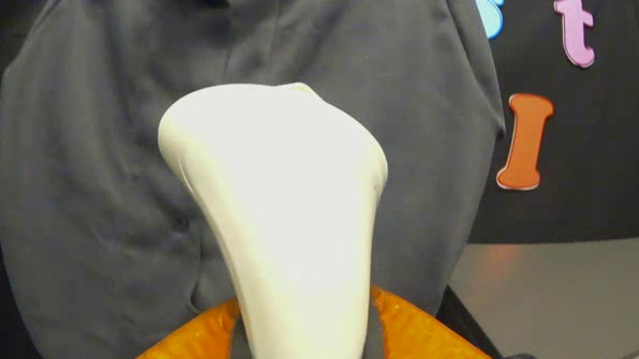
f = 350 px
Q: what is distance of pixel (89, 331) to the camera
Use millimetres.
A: 221
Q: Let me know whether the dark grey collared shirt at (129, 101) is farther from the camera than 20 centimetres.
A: yes
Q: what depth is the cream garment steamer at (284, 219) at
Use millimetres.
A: 112
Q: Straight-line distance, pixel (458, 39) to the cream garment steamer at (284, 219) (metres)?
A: 0.214
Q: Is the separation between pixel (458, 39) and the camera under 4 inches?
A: no
